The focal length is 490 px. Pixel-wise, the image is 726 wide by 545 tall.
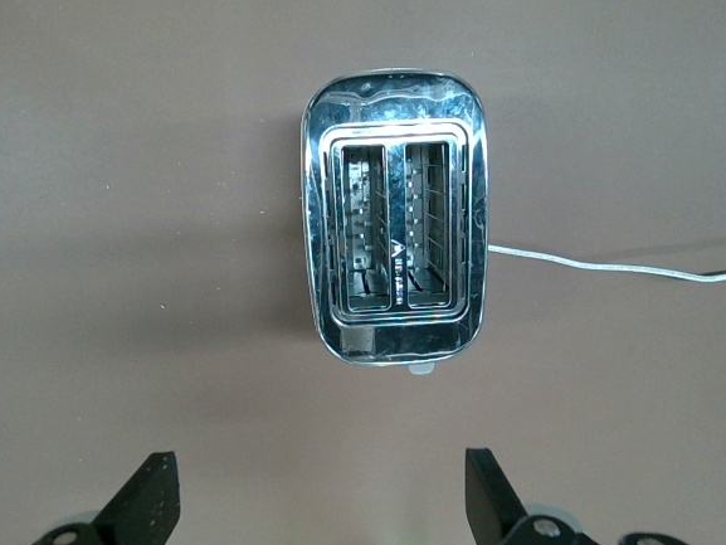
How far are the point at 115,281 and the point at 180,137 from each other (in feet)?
0.63

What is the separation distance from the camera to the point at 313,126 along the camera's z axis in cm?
38.9

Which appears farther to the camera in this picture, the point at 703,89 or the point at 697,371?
the point at 697,371

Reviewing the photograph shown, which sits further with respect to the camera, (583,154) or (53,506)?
(53,506)

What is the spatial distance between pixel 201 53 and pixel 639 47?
19.50 inches

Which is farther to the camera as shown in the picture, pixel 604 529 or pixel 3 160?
pixel 604 529

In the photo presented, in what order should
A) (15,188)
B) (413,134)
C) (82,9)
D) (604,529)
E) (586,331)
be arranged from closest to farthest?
(413,134)
(82,9)
(15,188)
(586,331)
(604,529)

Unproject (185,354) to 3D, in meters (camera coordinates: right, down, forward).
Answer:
(-0.226, 0.104, 0.613)

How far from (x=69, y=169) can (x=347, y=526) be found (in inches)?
23.22

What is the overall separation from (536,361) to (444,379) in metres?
0.12

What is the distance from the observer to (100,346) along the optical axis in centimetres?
60.5

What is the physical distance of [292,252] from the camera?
59.2 cm

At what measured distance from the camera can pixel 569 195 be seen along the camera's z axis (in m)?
0.59

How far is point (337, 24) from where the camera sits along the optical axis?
540mm

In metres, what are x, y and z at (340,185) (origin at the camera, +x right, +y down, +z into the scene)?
(-0.019, -0.071, 0.400)

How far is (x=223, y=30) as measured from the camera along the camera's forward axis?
1.755 feet

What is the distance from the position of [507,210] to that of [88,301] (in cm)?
52.6

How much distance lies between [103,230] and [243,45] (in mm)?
271

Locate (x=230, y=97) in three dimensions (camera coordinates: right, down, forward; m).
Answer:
(-0.150, -0.198, 0.550)

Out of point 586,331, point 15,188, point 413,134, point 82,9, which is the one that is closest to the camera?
point 413,134

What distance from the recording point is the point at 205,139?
1.832 feet

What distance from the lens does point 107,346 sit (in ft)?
1.99

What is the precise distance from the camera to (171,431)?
2.082 feet
